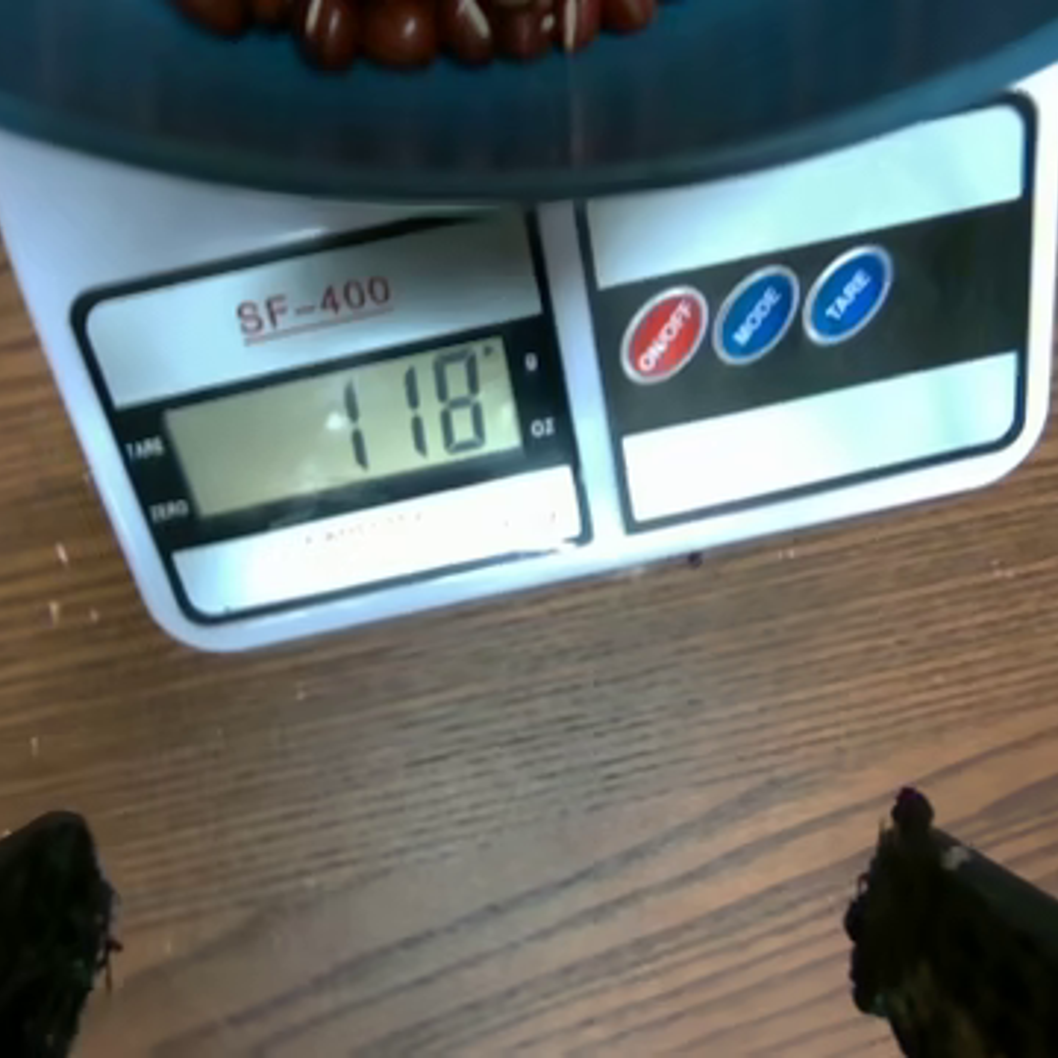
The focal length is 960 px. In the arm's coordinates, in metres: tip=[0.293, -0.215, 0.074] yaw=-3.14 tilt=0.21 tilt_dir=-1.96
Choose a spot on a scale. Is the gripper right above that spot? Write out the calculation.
Scale: pixel (824, 442)
Spot straight below the gripper: (461, 598)
Error right in the picture ≈ 0.058 m
Error up in the picture ≈ 0.032 m
Picture right, in the arm's axes = (cos(yaw), sin(yaw)) = (cos(-3.14), sin(-3.14)) = (-1.000, -0.002)
Picture up, in the arm's axes = (-sin(yaw), cos(yaw)) = (0.002, -1.000)
Move = error right × picture right + error up × picture up = 0.058 × (-1.000, -0.002) + 0.032 × (0.002, -1.000) = (-0.058, -0.032) m
Goal = tip + move = (0.293, -0.215) + (-0.058, -0.032) = (0.235, -0.247) m
Distance to move = √((-0.058)² + (-0.032)²) = 0.066 m
Lined up (within 0.02 m)? 0.066 ≥ 0.02, so no
